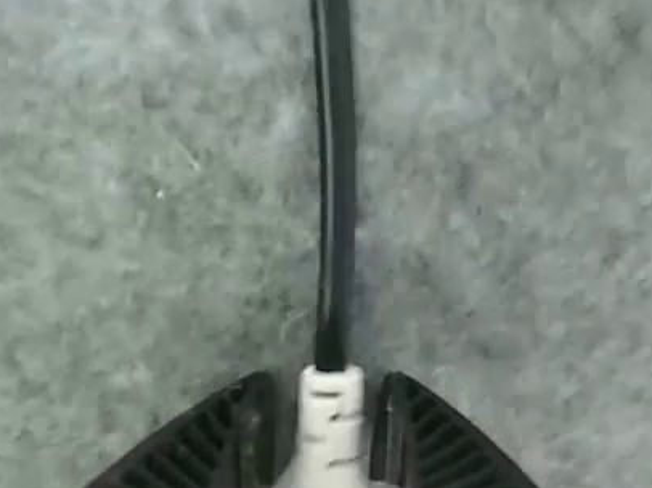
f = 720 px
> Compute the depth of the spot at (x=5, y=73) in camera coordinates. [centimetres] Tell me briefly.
Around 9.8 cm.
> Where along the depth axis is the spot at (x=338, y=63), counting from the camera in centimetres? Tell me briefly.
Maybe 10.6 cm.
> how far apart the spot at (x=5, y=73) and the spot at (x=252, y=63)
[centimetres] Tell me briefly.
I get 3.3 cm.
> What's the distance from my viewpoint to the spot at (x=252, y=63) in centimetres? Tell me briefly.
The spot at (x=252, y=63) sits about 10.4 cm away.
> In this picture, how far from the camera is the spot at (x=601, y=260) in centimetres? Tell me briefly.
Somewhere near 12.5 cm.
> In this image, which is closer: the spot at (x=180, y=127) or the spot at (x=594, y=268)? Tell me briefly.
The nearer one is the spot at (x=180, y=127).
